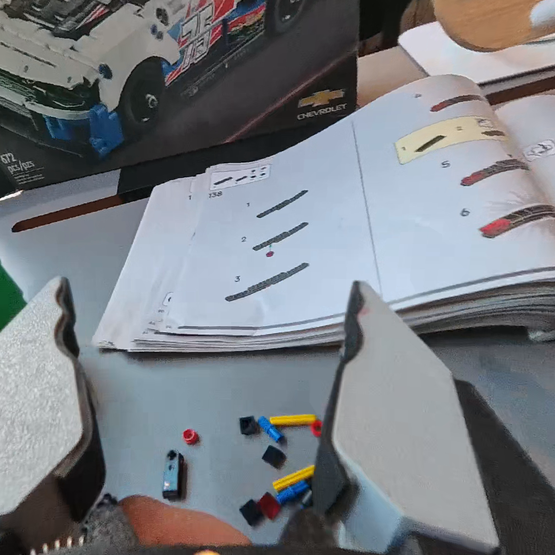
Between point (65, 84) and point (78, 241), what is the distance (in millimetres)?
150

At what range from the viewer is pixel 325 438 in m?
0.073

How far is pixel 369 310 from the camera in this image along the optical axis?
4.52 inches

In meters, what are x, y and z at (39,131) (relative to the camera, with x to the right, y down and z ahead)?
(-0.248, -0.148, 0.370)

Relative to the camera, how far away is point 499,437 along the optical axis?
7.9cm

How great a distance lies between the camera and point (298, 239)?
27.0 cm

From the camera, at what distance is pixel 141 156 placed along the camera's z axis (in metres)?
0.406

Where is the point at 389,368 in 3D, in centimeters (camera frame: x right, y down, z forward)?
(2.5, 2.2, 9.4)

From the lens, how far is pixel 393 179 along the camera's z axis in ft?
0.855

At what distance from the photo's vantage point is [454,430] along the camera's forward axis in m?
0.079

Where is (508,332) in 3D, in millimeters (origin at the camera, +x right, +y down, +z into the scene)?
(117, 31, 225)

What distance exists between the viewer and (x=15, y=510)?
5.1 cm

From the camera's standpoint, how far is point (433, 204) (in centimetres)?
23.2
